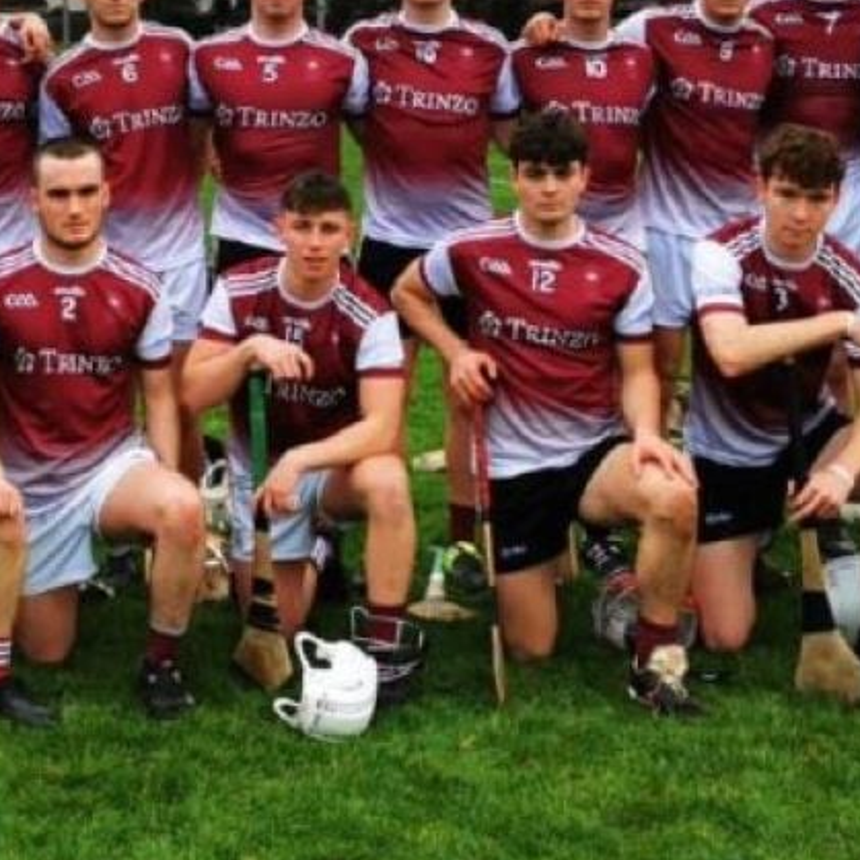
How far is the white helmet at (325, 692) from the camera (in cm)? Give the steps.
Edge pixels: (348, 641), (313, 739)
Real size ≈ 28.0 cm
Size in pixels = √((348 − 313)² + (739 − 641)²) = 104 px
Focal length ≈ 1620 px
Depth = focal length × real size / size in pixels = 1620 × 28.0 / 104 = 436.2 cm
